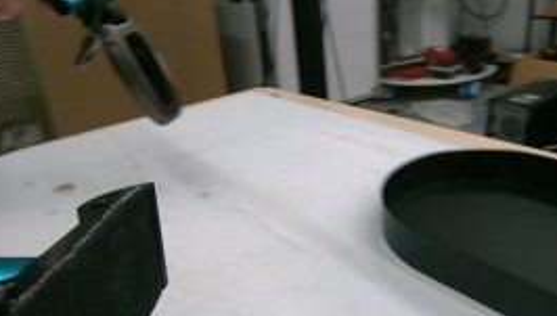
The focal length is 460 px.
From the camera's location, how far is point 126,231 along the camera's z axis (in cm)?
8.1

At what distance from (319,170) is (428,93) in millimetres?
2936

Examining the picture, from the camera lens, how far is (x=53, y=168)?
55.1 centimetres

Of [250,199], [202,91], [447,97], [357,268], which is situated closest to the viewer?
[357,268]

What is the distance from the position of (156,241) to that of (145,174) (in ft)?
1.385

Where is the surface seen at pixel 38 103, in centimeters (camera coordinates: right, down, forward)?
(-104.0, -23.5, 212.4)

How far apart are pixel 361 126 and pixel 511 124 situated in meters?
1.306

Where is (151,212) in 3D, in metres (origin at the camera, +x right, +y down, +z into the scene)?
(-0.024, 0.011, 0.091)

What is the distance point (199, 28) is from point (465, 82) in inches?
70.02

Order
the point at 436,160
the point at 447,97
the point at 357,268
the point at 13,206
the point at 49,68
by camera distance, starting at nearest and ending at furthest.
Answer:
the point at 357,268
the point at 436,160
the point at 13,206
the point at 49,68
the point at 447,97

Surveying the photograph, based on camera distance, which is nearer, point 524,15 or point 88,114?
point 88,114

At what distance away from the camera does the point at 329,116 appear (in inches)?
24.32

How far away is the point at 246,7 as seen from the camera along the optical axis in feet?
8.250

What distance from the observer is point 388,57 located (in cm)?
338.7

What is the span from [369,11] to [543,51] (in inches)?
44.21

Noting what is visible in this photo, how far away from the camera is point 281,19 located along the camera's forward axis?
2.029m

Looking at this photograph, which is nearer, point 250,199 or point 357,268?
point 357,268

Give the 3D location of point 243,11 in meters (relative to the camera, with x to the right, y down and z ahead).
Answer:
(-0.178, -0.791, 2.540)

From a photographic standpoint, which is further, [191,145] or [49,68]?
[49,68]

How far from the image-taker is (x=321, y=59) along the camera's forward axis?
1609 mm

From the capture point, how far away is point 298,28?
1561mm

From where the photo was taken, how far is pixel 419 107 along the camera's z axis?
292.8 centimetres

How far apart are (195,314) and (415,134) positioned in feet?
1.123
